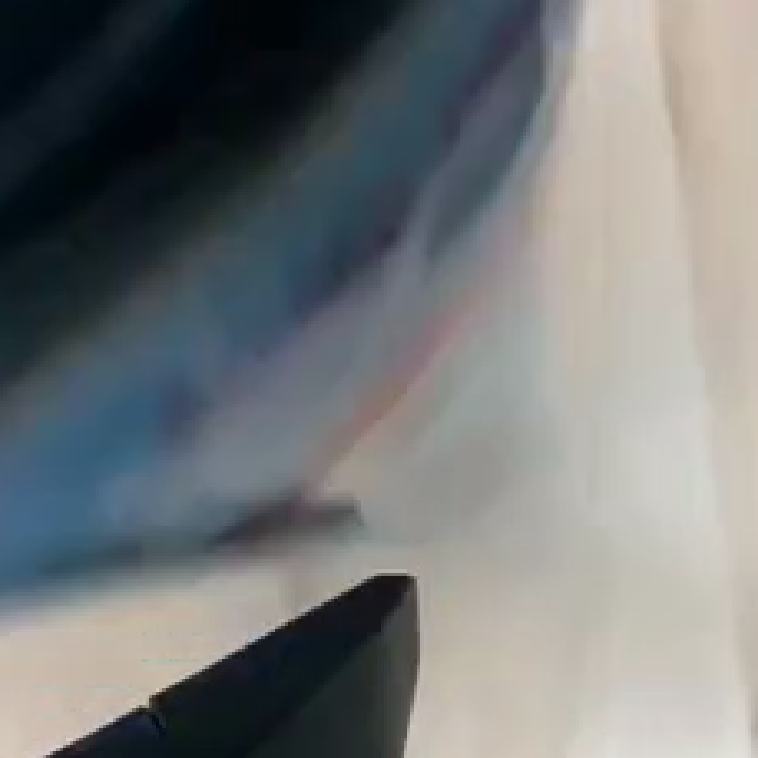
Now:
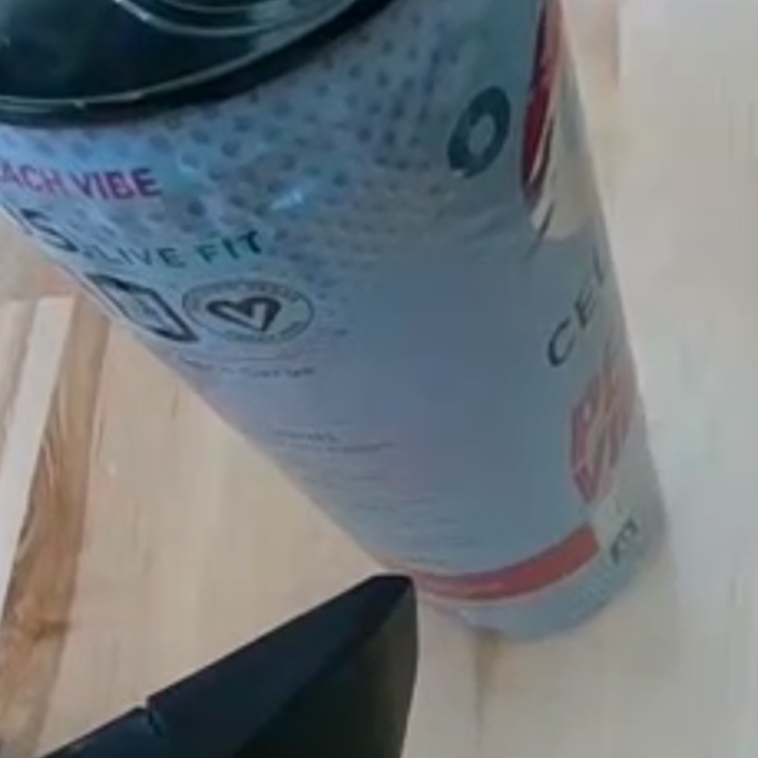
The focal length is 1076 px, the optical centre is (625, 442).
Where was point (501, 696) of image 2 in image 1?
hidden
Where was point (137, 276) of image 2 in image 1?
moved
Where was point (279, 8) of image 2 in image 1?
moved
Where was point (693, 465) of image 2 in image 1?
[532, 314]
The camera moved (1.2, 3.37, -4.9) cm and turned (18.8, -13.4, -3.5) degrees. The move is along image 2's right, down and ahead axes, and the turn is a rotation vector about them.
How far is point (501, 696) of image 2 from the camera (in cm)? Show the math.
Match in image 1: hidden, so can't triangulate
Depth ~ 21.0 cm
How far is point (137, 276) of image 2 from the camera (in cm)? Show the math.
Match in image 1: it moved, so can't triangulate
Depth ~ 9.2 cm
